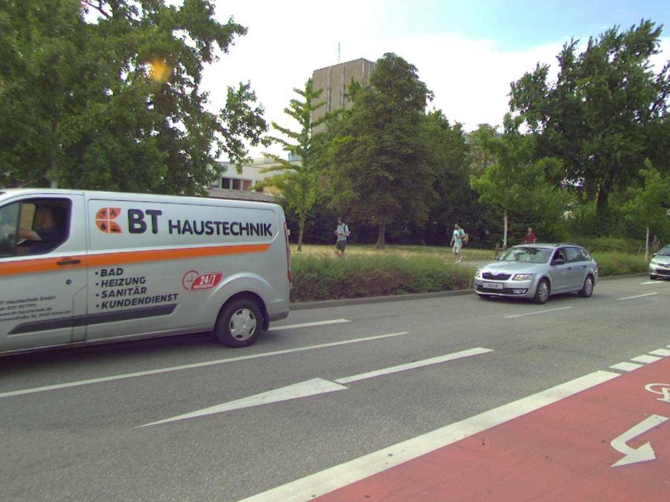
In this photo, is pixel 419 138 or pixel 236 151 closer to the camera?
pixel 236 151

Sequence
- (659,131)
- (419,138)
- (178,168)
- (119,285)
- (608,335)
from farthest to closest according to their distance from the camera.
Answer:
(659,131) → (419,138) → (178,168) → (608,335) → (119,285)

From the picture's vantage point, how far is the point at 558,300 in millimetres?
13396

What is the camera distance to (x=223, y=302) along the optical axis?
22.6ft

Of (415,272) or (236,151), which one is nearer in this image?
(415,272)

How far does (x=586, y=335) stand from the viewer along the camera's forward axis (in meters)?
8.45

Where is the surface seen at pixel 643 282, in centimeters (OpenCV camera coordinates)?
(1130, 110, 1942)

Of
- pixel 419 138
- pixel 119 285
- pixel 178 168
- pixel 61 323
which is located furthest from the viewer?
pixel 419 138

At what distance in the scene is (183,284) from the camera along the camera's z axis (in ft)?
21.3

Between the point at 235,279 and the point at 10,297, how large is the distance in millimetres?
2570

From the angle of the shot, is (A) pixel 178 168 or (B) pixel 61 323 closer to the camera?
(B) pixel 61 323

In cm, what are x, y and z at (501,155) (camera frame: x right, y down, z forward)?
(552, -308, 1753)

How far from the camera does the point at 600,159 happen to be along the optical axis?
43.6 meters

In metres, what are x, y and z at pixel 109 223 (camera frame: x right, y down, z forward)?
(-2.57, -0.30, 5.97)

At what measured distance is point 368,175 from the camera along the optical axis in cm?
2909

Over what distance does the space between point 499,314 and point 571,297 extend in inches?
175

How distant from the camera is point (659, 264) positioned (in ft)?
71.8

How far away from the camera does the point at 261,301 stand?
23.8 ft

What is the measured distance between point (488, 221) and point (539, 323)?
33824mm

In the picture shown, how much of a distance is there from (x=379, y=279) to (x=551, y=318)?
4154 mm

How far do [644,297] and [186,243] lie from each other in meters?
13.0

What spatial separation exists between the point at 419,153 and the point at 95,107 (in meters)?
22.3

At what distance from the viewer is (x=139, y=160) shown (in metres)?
14.9
